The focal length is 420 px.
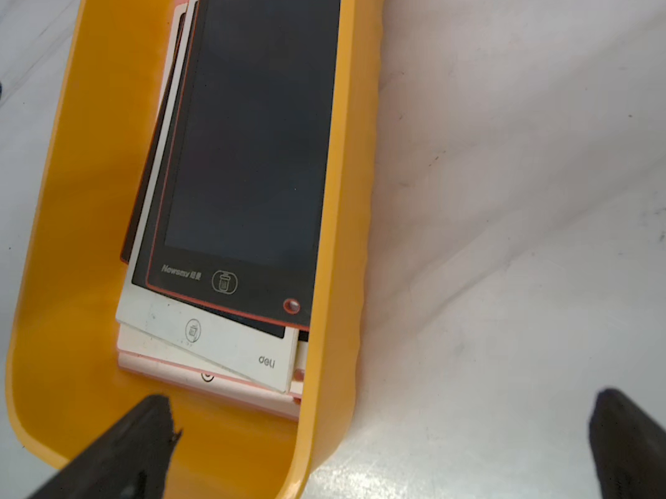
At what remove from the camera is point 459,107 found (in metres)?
0.229

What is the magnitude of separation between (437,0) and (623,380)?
8.58 inches

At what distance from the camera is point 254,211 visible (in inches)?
10.13

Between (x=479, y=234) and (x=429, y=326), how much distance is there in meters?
0.054

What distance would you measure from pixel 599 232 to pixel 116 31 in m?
0.370

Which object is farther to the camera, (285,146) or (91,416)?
(91,416)

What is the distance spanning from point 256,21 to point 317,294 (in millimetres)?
186

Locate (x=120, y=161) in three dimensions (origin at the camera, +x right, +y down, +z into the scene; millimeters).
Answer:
(-167, -67, 345)

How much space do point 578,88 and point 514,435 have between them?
0.165 metres

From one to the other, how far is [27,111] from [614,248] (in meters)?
0.601

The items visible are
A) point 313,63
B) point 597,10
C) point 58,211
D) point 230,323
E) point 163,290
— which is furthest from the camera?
point 58,211

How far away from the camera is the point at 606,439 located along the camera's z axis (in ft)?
0.303

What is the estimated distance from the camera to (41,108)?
0.491 meters

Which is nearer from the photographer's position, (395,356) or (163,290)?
(395,356)

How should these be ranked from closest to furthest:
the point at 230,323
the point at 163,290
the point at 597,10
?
the point at 597,10, the point at 230,323, the point at 163,290

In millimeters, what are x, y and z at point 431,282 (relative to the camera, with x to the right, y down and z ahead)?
(56, 16, 233)

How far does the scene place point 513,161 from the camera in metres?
0.212

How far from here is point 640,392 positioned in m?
0.179

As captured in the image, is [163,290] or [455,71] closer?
[455,71]

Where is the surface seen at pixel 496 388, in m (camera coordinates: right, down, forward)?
(0.083, 0.063, 0.212)

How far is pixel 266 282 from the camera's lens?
250 millimetres

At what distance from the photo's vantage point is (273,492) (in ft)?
0.720

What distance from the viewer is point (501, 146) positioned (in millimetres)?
216
